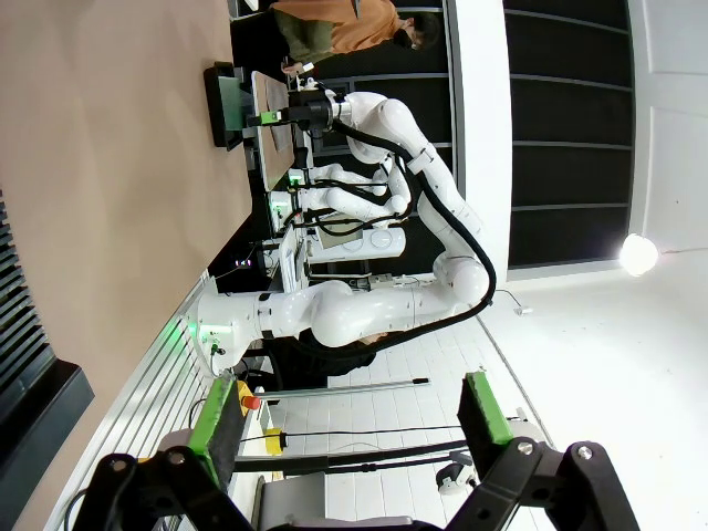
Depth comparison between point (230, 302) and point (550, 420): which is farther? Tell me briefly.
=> Point (550, 420), it's more distant.
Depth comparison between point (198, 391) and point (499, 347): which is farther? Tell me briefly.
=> Point (499, 347), it's more distant.
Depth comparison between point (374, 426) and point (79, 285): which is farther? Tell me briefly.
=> Point (374, 426), it's more distant.
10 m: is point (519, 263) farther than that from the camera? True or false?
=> False.
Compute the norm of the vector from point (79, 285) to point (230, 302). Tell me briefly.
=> Best guess: 0.65 m.
